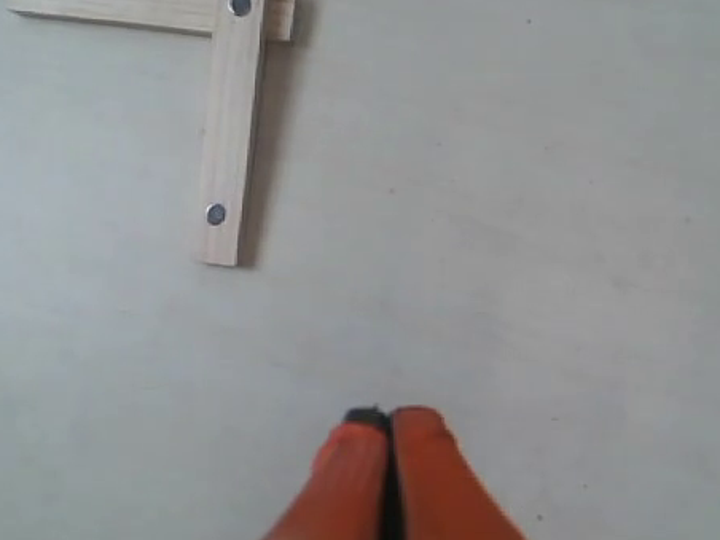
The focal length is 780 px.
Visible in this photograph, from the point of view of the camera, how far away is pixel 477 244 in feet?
0.89

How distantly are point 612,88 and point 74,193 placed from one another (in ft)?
0.65

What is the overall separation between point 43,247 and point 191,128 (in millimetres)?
71

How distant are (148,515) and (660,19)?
0.812ft

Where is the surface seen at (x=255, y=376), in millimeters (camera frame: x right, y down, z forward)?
(-37, 38, 281)

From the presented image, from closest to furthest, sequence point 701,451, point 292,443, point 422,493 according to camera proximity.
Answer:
1. point 422,493
2. point 701,451
3. point 292,443

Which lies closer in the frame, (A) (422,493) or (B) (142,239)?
(A) (422,493)

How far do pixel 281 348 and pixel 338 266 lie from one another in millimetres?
35

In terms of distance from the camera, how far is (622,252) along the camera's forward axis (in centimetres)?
26.2

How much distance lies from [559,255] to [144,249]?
5.87 inches

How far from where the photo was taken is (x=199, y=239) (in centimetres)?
28.3

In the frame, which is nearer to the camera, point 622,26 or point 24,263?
point 622,26

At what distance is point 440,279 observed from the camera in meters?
0.27

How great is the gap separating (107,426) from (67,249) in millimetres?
66

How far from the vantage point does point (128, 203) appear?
29.3 centimetres

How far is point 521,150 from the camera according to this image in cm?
27.0

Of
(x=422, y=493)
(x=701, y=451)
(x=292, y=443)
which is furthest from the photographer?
(x=292, y=443)

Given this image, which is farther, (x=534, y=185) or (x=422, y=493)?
(x=534, y=185)

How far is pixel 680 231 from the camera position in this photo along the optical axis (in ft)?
0.85

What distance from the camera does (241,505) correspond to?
0.913ft

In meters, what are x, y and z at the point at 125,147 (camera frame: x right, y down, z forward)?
(-0.087, -0.045, 0.295)

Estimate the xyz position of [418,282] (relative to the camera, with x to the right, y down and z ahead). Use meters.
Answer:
(0.020, 0.004, 0.273)

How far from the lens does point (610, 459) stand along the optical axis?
0.26 meters
